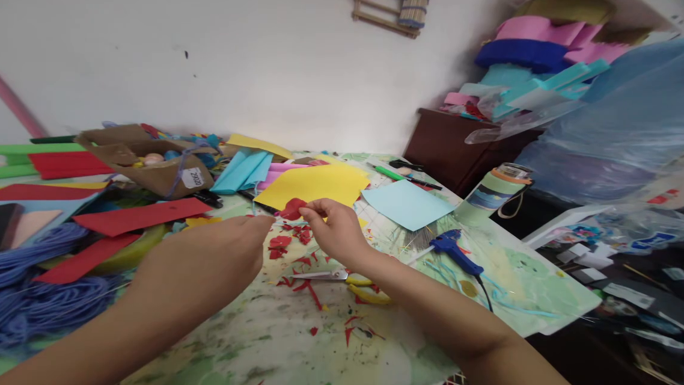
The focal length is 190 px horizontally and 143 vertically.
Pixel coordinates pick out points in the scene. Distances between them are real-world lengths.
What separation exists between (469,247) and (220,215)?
572mm

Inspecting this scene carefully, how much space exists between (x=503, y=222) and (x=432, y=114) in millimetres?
571

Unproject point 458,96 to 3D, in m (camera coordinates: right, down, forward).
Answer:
(0.432, -0.470, 0.665)

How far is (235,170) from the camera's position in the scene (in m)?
0.57

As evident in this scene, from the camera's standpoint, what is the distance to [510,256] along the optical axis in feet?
1.31

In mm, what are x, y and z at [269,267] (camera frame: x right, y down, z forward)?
(-122, 168, 330)

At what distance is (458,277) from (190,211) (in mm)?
546

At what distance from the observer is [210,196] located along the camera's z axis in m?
0.49

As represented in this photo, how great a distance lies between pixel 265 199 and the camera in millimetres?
471

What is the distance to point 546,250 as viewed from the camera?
2.366 feet

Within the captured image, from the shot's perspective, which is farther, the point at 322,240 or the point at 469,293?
the point at 469,293

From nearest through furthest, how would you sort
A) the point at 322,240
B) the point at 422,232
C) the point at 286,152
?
1. the point at 322,240
2. the point at 422,232
3. the point at 286,152

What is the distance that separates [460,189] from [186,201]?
806 mm

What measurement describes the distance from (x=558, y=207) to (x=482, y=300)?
1.464 feet

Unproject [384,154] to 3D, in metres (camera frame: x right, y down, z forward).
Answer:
(0.216, -0.256, 0.934)

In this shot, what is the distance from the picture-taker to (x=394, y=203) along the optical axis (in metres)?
0.53

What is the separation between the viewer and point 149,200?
46.2cm

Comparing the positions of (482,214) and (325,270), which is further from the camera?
(482,214)

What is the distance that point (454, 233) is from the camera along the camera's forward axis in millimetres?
413

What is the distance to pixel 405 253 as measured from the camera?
0.38 m

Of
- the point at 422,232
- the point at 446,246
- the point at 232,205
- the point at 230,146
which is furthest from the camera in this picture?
the point at 230,146

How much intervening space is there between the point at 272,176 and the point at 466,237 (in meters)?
0.55
